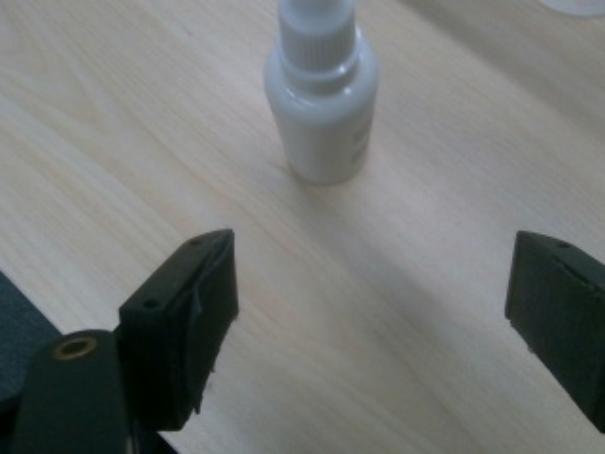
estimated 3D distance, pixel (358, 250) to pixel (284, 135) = 4.7 cm
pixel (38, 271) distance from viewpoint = 15.7 cm
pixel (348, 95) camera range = 10.5 cm
